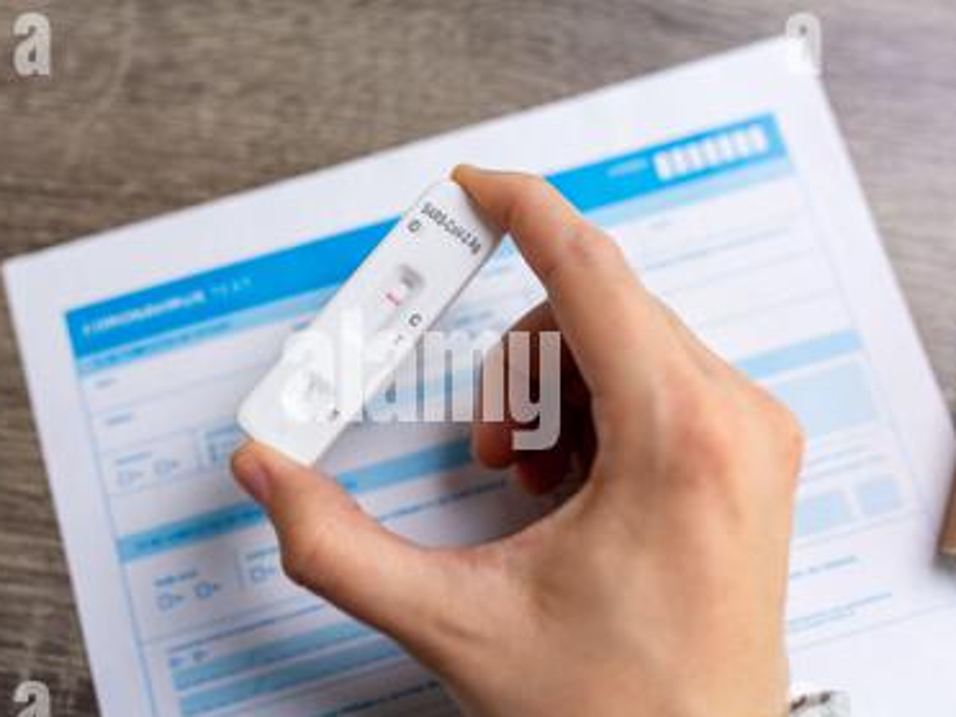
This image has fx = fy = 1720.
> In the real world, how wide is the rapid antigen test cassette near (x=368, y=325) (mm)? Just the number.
19
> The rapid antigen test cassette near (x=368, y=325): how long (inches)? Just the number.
2.6
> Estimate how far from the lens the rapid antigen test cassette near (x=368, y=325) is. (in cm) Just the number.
36.4
